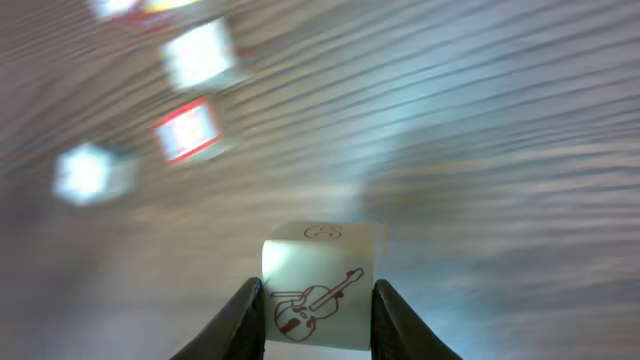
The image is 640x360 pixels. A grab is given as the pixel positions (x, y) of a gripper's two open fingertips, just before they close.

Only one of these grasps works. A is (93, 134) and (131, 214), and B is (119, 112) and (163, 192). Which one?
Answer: A

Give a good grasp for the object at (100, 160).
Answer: [[104, 212], [120, 125]]

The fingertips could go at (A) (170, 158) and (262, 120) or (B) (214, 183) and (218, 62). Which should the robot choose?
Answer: A

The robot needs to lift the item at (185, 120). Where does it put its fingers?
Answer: [[181, 101], [242, 165]]

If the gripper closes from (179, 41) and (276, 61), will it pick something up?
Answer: Yes

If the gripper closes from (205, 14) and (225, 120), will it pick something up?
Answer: No

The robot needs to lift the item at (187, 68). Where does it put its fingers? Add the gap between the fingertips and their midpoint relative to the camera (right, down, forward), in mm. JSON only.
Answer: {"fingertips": [[175, 81], [277, 68]], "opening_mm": 78, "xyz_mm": [-62, -68, 213]}

